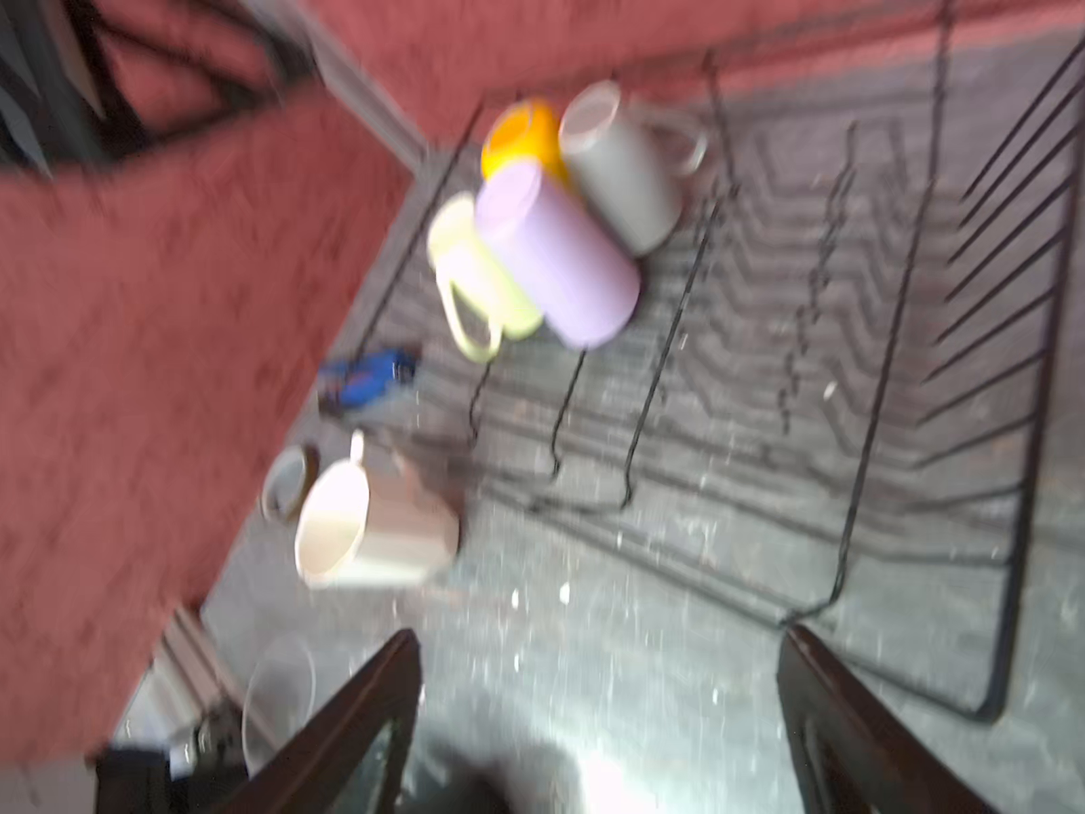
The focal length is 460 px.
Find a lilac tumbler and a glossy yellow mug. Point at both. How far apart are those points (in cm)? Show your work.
Lilac tumbler: at (567, 264), depth ≈ 32.9 cm
Glossy yellow mug: at (467, 269), depth ≈ 37.9 cm
Gap across the image ≈ 8.6 cm
Depth gap = 37.9 − 32.9 = 5.0 cm
Distance = √(gap across the image² + depth gap²) = √(8.6² + 5.0²) = 9.9 cm
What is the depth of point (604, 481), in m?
0.38
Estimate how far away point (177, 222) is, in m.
0.56
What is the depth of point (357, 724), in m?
0.07
